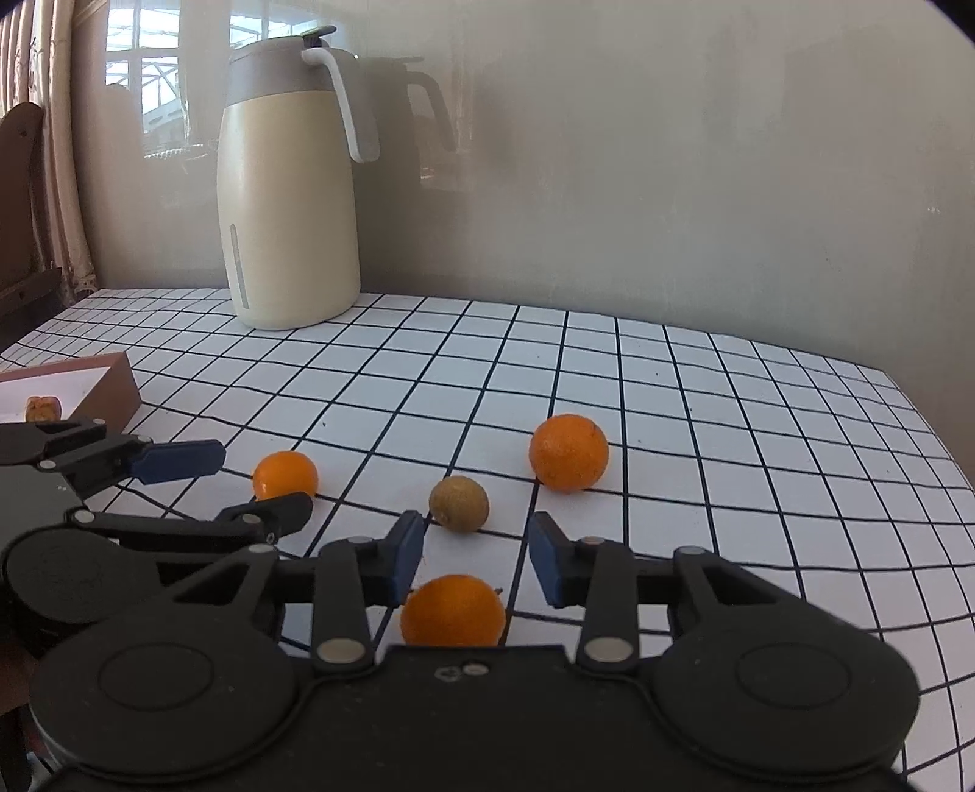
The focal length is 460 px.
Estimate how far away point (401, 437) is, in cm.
26.6
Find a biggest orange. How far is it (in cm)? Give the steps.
Pixel: (570, 449)
Opposite edges: (529, 453), (608, 453)
Size in the image = 608 - 529 = 79 px
Actual size ≈ 3.9 cm
Depth = focal length · actual size / size in the image = 460 · 3.9 / 79 = 22.7 cm
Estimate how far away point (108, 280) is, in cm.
59.8
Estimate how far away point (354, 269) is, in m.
0.411
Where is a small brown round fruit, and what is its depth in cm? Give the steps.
Pixel: (458, 501)
Opposite edges: (429, 504), (489, 504)
Size in the image = 489 - 429 = 60 px
Actual size ≈ 2.7 cm
Depth = focal length · actual size / size in the image = 460 · 2.7 / 60 = 20.7 cm
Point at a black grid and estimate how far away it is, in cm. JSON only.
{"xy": [800, 466], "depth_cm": 24.1}
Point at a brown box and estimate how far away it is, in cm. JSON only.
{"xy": [89, 394], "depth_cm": 22.1}
